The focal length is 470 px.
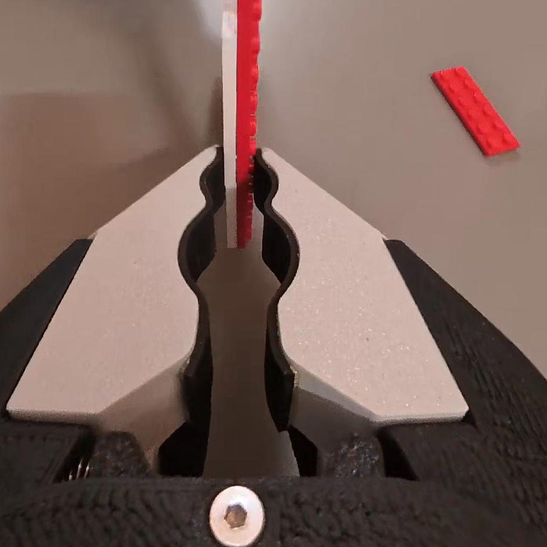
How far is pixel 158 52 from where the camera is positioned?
0.20 m

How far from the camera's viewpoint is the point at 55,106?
0.19 m

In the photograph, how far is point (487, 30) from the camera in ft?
0.76

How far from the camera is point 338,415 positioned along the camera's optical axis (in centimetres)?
7.2

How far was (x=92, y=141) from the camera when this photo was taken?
18.5cm

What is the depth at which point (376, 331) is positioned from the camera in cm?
8.0

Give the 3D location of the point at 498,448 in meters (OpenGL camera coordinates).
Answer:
(0.029, -0.021, -0.067)

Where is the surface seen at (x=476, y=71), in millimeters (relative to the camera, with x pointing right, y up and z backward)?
(98, 100, -219)

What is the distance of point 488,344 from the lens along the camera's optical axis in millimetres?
80

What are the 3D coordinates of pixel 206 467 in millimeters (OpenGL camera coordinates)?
(-21, -56, -152)

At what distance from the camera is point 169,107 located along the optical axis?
0.638ft

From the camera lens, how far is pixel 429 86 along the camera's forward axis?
21.3 centimetres
